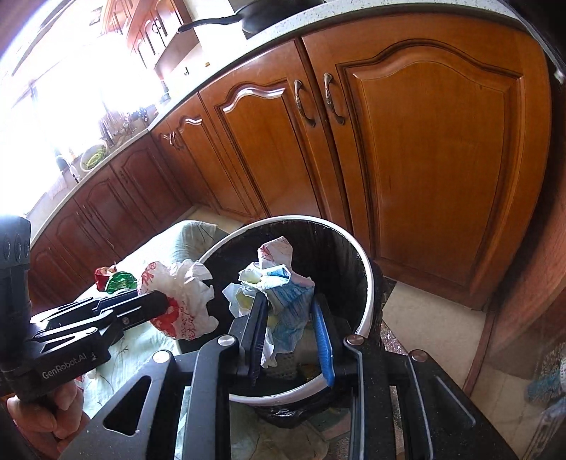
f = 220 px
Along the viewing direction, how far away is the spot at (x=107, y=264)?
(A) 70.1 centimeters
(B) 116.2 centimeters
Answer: B
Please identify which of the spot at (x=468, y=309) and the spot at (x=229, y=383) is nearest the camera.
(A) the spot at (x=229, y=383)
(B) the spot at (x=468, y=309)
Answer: A
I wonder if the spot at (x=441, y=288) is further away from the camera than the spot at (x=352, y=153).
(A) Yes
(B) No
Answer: A
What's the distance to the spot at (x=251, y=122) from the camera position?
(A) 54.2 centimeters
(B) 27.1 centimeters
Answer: A
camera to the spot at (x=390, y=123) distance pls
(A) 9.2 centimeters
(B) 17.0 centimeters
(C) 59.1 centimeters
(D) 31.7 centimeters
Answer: D
